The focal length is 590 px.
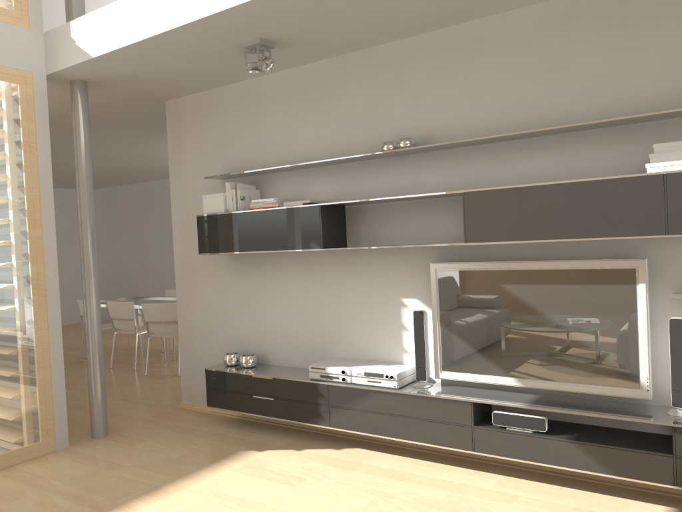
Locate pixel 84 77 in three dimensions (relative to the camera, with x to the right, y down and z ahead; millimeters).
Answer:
(-1883, -1315, 4344)

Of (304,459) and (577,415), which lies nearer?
(577,415)

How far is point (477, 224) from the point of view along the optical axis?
10.9ft

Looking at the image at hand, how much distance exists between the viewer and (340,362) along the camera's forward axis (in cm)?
413

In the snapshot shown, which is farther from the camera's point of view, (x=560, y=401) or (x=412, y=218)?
(x=412, y=218)

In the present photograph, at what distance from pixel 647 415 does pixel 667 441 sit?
0.19 meters

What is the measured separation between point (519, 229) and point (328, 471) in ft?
6.07

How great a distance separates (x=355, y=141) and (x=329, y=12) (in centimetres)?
97

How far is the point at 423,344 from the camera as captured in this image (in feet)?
12.2

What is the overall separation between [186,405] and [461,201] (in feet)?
10.1

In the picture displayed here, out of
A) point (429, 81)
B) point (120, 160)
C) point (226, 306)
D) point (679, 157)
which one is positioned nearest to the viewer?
point (679, 157)

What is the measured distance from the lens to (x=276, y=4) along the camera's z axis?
3.19 m

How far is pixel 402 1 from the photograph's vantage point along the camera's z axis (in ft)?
10.6

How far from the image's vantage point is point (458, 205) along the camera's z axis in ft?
12.1

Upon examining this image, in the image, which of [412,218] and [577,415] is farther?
[412,218]

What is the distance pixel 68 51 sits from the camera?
4.08 meters

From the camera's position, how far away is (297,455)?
12.9 ft

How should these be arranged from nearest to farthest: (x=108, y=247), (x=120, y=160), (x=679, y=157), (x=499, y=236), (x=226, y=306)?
(x=679, y=157) < (x=499, y=236) < (x=226, y=306) < (x=120, y=160) < (x=108, y=247)

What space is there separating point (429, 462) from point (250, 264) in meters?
2.03

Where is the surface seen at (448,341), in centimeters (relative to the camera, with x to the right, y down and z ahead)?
(67, 53, 368)

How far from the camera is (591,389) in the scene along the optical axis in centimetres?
321

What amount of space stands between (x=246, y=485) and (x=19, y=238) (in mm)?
2293

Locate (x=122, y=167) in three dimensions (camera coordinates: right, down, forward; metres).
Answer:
(-3.37, -1.37, 9.11)
